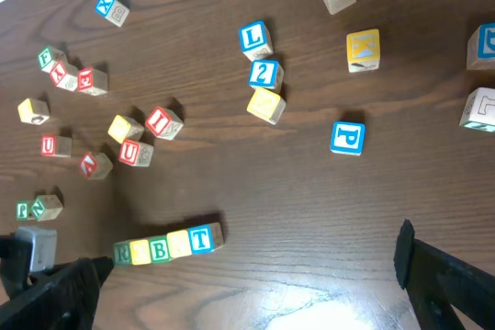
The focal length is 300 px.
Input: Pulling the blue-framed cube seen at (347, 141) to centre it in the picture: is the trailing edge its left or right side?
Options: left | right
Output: right
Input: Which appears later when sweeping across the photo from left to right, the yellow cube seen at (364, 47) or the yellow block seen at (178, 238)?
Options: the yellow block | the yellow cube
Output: the yellow cube
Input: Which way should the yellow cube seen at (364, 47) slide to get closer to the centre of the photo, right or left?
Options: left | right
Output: left
